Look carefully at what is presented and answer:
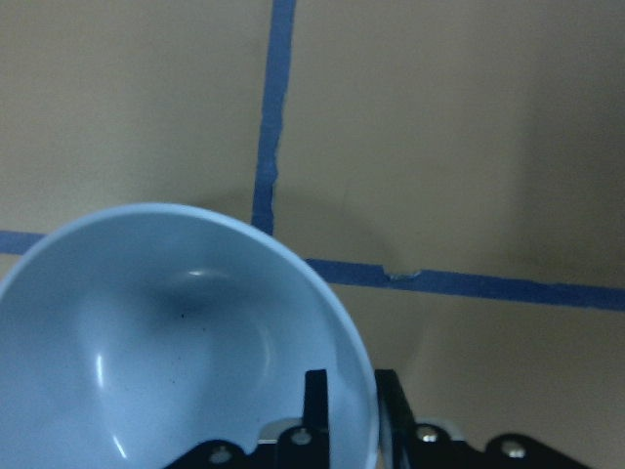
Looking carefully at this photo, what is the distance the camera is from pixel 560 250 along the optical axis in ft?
0.640

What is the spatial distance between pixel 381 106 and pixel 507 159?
0.187 feet

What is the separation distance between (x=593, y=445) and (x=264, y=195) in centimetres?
18.6

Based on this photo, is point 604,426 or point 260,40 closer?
point 260,40

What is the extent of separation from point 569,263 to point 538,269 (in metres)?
0.014

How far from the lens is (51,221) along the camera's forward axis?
19.6 cm

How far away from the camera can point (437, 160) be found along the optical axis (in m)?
0.191

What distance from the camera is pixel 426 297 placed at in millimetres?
198

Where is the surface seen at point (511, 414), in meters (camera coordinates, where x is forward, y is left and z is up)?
(0.205, -0.086, -0.082)

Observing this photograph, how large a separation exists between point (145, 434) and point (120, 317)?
5.0 centimetres

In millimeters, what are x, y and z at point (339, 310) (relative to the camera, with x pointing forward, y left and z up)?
(174, -7, -29)

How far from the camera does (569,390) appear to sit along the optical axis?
0.666 feet

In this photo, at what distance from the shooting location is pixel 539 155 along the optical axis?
0.190 metres

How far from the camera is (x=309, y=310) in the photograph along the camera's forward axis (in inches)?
7.21

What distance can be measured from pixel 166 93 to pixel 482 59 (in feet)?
0.426

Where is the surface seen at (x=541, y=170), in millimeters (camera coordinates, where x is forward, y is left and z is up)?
(191, -92, 26)

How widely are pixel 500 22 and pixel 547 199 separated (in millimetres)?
75

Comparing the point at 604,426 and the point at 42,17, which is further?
the point at 604,426

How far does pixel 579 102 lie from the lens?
0.187 meters

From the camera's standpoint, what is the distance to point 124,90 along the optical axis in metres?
0.188
